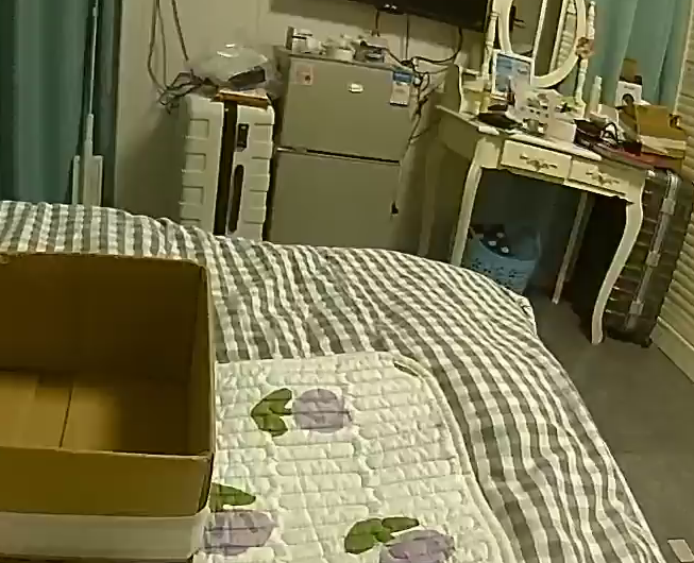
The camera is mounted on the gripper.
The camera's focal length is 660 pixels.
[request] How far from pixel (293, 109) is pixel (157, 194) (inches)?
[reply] about 28 inches
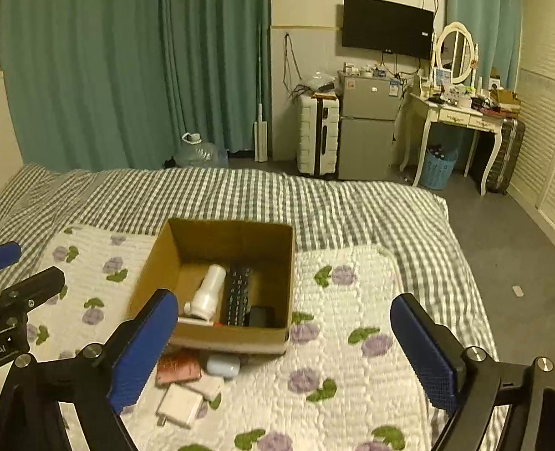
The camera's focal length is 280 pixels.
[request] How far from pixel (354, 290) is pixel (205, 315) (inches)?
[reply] about 10 inches
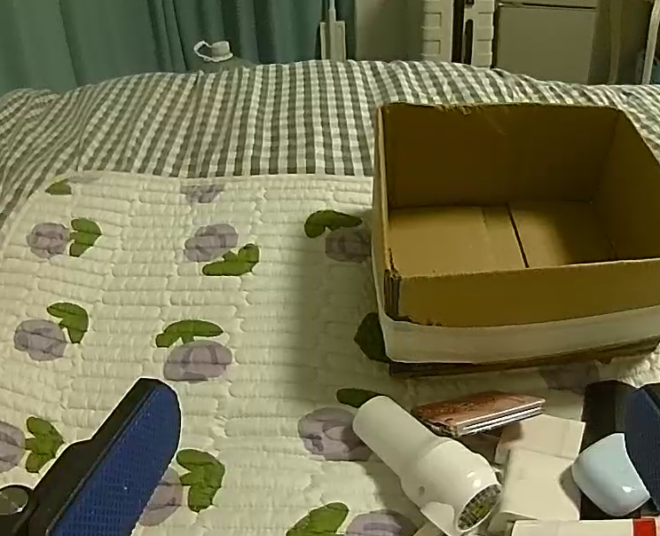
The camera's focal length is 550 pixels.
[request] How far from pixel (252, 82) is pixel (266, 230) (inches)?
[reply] about 11 inches
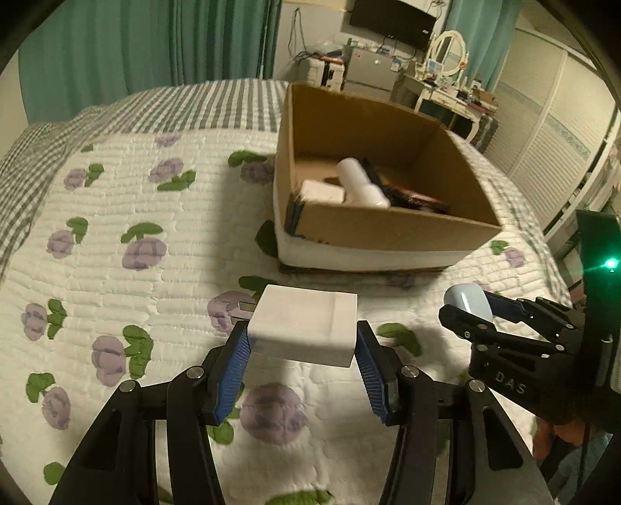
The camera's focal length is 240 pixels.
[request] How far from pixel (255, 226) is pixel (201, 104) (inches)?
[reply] about 12 inches
